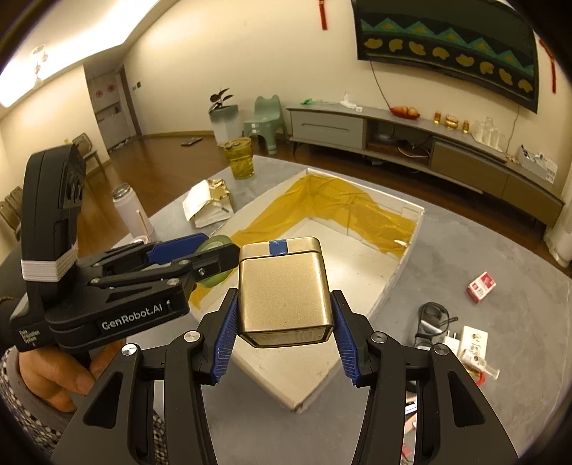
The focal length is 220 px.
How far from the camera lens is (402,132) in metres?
1.33

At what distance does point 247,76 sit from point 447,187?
2.01 meters

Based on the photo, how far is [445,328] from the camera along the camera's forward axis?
0.22m

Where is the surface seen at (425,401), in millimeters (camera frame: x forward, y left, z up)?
(48, -49, -57)

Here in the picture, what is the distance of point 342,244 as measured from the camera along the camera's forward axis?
0.39 m

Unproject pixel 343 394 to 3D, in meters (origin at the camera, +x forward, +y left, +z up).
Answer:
(0.207, -0.071, -0.188)

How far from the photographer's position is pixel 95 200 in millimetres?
1890

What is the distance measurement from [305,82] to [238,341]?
6.227ft

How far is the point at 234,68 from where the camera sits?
5.616 ft

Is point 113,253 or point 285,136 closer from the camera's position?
point 113,253

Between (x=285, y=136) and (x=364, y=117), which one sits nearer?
(x=364, y=117)

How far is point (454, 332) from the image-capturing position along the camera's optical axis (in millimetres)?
230

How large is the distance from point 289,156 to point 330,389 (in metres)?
1.75

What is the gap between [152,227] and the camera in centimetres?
48.7

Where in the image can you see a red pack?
[481, 286]

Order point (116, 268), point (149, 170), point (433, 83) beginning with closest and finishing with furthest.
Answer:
point (116, 268) < point (433, 83) < point (149, 170)

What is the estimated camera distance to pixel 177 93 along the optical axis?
7.657ft

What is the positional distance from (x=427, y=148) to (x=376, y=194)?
140.6 centimetres

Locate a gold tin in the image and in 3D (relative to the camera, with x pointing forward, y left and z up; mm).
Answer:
(284, 286), at (100, 0, -23)
